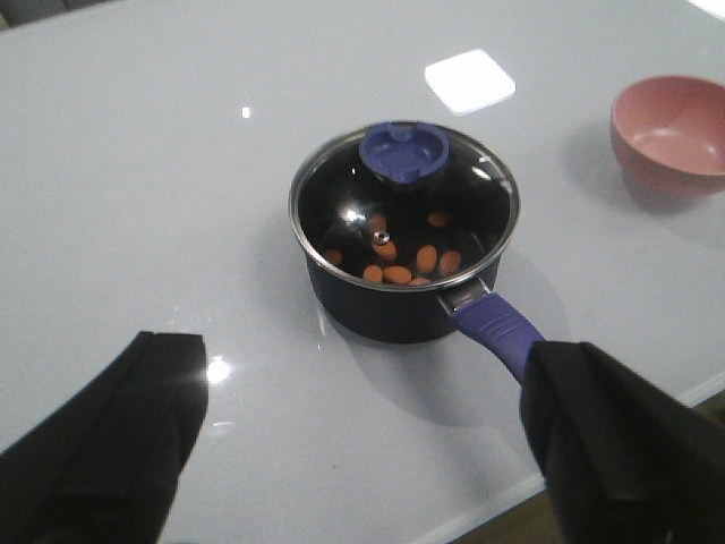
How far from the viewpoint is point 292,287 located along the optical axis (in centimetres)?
47.5

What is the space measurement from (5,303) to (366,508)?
0.354 m

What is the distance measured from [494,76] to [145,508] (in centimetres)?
64.0

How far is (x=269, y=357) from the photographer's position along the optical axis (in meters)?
0.436

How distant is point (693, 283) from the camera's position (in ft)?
1.485

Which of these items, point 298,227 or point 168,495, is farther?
point 298,227

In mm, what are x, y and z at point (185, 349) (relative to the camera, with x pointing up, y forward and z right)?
(-18, 99, -32)

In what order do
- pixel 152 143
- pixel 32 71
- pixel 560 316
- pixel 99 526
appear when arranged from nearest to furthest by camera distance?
pixel 99 526 < pixel 560 316 < pixel 152 143 < pixel 32 71

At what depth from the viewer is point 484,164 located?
42.5cm

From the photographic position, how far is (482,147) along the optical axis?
43.6 centimetres

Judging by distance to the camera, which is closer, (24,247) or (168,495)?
(168,495)

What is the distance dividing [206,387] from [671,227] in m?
0.492

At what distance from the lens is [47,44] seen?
0.735m

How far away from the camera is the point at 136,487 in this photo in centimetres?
7.2

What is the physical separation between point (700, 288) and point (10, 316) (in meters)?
0.570

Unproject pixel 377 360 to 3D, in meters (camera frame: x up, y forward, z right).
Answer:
(-0.088, 0.427, 0.011)

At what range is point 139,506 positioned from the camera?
73 millimetres

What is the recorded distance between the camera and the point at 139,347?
0.098m

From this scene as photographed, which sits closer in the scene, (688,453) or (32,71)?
(688,453)

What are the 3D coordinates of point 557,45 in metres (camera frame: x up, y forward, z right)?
(0.241, 0.672, 0.233)

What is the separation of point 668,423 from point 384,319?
329 mm

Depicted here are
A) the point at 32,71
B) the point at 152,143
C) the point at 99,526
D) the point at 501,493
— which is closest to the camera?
the point at 99,526

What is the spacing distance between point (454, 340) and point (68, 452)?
37.9cm
